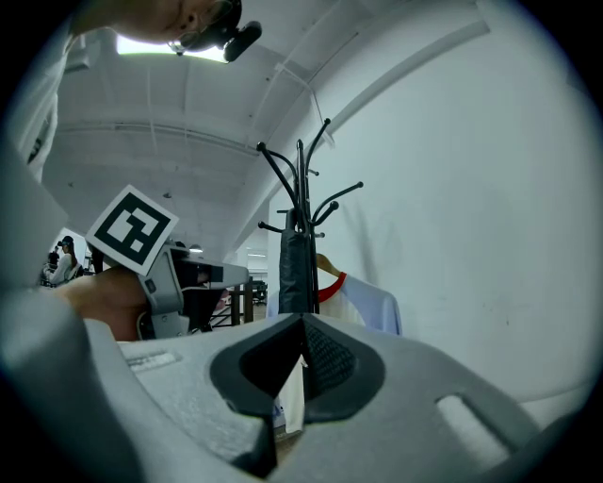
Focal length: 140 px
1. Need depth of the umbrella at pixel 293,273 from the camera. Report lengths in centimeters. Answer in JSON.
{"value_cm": 31.7}
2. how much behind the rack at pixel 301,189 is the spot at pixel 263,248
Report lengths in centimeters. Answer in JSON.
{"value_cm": 495.1}
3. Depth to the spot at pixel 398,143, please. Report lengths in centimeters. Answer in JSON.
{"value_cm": 48.8}
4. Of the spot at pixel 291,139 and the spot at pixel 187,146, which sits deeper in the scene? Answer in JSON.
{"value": "spot at pixel 187,146"}
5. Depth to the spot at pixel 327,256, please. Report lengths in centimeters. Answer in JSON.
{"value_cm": 79.4}
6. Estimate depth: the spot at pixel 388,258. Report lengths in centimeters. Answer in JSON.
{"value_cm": 50.4}
